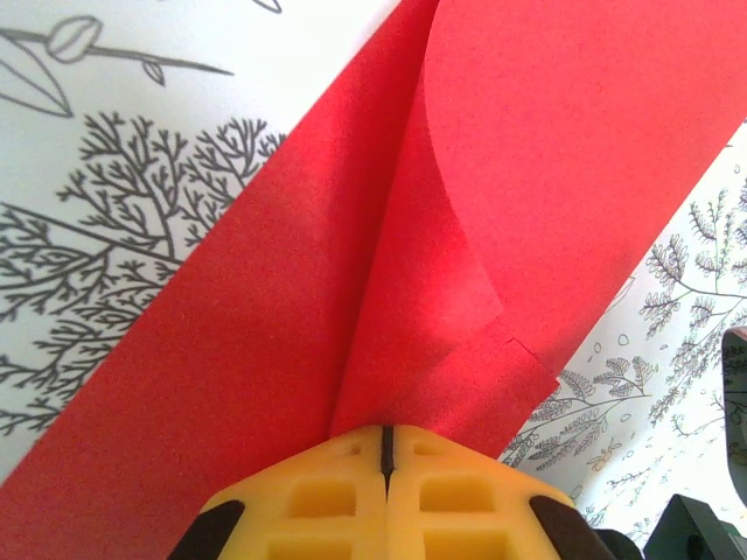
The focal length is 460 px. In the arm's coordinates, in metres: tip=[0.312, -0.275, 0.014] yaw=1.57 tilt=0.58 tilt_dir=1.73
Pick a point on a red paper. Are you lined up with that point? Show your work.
Red paper: pixel (560, 175)
Spot straight below the gripper: (382, 442)
Gap right in the picture ~ 0.045 m
Gap up in the picture ~ 0.051 m
Picture right, in the arm's axes = (cos(yaw), sin(yaw)) = (cos(1.57), sin(1.57)) = (0.001, 1.000)
Picture up, in the arm's axes = (-sin(yaw), cos(yaw)) = (-1.000, 0.001)
Move = gap right * picture right + gap up * picture up = 0.045 * (0.001, 1.000) + 0.051 * (-1.000, 0.001) = (-0.051, 0.045) m
Goal = tip + move = (0.312, -0.275) + (-0.051, 0.045) = (0.261, -0.230) m
Distance to move = sqrt((-0.051)**2 + 0.045**2) = 0.068 m
Lined up (within 0.02 m)? 0.068 >= 0.02, so no
